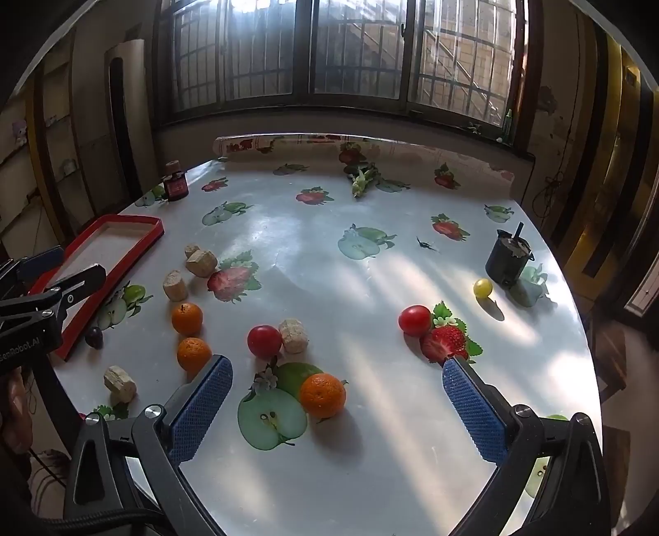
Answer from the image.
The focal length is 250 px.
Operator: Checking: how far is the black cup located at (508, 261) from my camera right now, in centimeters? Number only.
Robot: 29.7
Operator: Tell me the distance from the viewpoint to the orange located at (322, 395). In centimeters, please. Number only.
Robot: 17.9
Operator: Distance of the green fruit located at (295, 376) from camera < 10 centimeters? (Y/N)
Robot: N
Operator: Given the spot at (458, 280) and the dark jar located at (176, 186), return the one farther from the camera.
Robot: dark jar located at (176, 186)
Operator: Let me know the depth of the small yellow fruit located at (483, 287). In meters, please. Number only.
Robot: 0.287
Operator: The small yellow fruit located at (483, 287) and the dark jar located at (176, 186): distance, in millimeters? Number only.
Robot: 634
